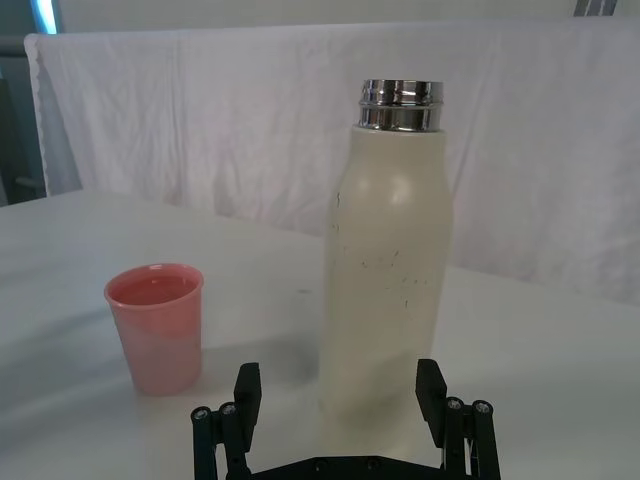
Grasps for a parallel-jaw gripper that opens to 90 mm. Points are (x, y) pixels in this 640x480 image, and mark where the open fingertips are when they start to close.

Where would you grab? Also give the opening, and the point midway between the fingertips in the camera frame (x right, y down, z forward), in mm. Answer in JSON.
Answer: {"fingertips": [[93, 330], [220, 307]], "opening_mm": 90, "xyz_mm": [-122, 54, 296]}

